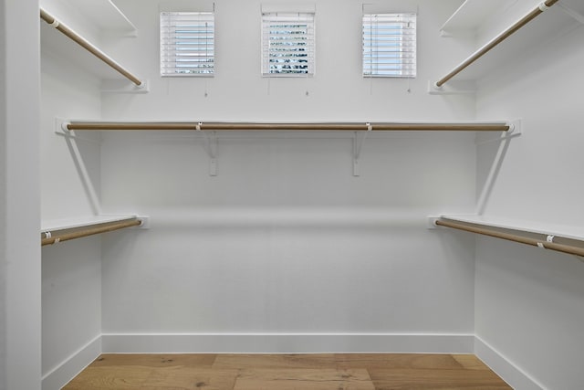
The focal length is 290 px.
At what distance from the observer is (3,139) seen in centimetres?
66

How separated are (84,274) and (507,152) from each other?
2629 millimetres

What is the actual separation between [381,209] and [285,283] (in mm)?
828

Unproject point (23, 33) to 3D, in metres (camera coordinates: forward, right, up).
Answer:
(0.70, -0.65, 0.39)

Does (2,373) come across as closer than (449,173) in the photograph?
Yes

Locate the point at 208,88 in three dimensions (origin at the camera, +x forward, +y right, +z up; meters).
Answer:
(1.94, -0.56, 0.72)

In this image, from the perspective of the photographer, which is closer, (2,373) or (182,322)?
(2,373)

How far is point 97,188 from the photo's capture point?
1894 mm

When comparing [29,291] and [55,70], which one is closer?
[29,291]

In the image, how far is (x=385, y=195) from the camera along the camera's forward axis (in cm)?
195

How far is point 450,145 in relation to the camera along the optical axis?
194 cm

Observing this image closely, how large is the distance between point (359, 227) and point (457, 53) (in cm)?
135

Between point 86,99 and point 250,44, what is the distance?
110 centimetres

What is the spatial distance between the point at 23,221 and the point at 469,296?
2.32 m

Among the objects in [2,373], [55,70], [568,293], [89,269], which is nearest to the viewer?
[2,373]

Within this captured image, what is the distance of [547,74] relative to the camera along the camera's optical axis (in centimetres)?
140

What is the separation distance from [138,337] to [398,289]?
1.78m

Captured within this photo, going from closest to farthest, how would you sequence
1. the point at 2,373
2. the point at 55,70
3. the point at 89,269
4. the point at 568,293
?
the point at 2,373 → the point at 568,293 → the point at 55,70 → the point at 89,269

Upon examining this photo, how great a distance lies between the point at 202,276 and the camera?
1952 mm

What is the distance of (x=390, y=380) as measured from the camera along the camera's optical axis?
5.45ft

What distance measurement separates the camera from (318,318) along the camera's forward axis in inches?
76.7

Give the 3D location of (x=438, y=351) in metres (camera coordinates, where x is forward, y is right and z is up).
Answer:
(1.93, 0.98, -1.05)

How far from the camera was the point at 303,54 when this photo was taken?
1935mm
